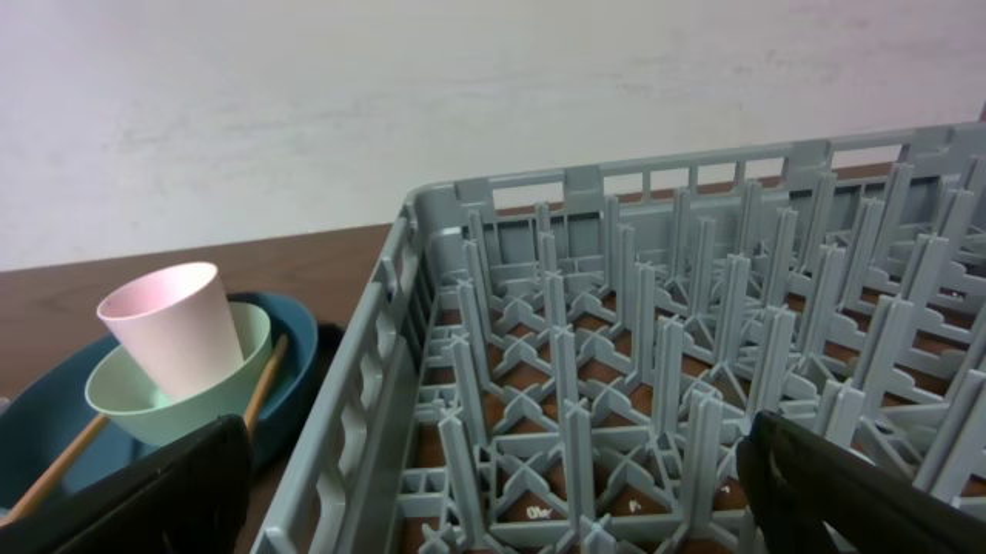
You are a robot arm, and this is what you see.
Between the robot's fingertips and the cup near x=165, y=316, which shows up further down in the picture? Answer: the robot's fingertips
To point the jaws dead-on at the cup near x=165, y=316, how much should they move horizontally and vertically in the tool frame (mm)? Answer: 205 mm left, then 82 mm down
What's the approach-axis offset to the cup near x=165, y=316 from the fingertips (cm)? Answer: 20 cm
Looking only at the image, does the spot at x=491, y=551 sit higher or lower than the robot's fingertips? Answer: lower
